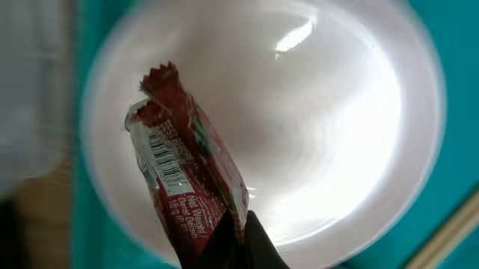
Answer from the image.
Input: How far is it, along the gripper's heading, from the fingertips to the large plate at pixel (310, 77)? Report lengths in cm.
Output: 6.8 centimeters.
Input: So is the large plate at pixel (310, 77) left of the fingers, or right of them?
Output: Right.
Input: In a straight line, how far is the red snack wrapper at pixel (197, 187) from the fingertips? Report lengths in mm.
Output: 21 millimeters.
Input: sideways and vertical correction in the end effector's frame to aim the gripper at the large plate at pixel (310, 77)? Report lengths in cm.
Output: Right: 4.1 centimeters / up: 4.1 centimeters.
